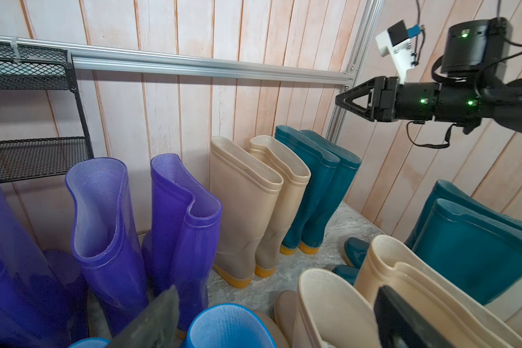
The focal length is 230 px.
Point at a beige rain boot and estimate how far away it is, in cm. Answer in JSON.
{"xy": [245, 183], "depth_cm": 36.9}
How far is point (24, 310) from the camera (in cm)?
20.6
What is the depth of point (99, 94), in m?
0.406
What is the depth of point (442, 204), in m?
0.375
